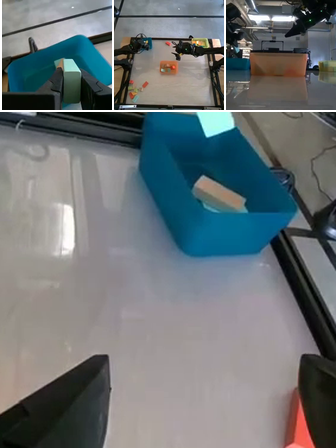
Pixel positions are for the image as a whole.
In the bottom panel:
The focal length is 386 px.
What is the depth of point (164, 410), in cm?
29.6
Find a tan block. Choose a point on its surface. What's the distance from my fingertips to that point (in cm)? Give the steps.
Where the fingertips would meet: at (200, 376), depth ≈ 10.9 cm
Tan block: at (220, 195), depth ≈ 44.2 cm
Forward = object depth - fingertip depth = 44.2 - 10.9 = 33.3 cm
Right of the fingertips ≈ 5.5 cm
Down from the fingertips ≈ -15.1 cm
Total distance = sqrt(forward^2 + right^2 + down^2) = sqrt(33.3^2 + 5.5^2 + (-15.1)^2) = 37.0 cm
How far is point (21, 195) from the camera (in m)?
0.396
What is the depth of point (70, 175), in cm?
44.1
